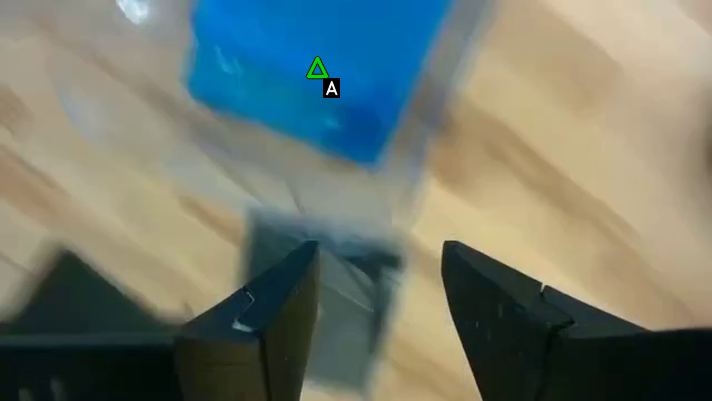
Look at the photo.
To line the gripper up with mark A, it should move 3cm left and 5cm up.
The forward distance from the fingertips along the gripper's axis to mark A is 13cm.
